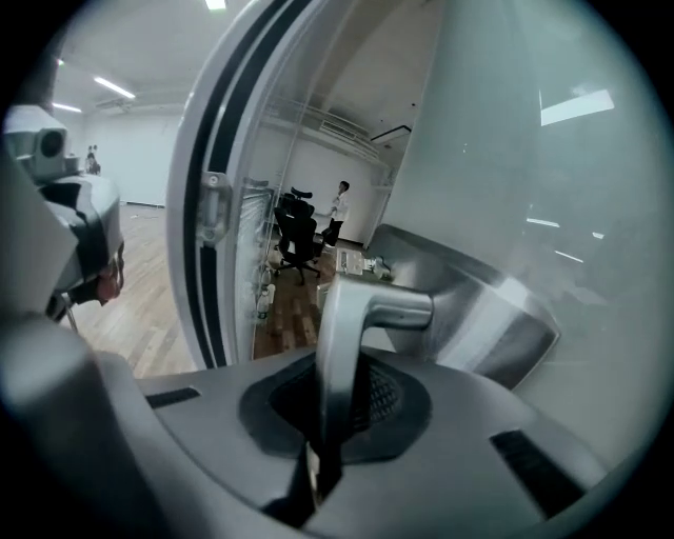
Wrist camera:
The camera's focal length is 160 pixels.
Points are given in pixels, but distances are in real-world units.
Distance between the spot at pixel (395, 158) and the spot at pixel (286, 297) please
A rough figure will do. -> 213 inches
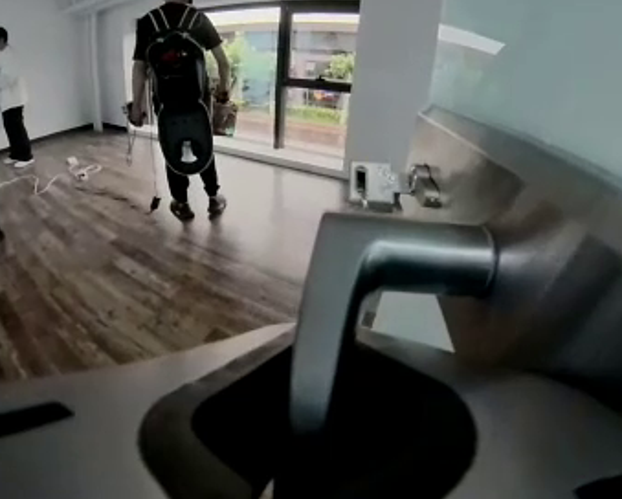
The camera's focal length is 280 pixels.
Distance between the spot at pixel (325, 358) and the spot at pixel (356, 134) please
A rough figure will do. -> 113 inches
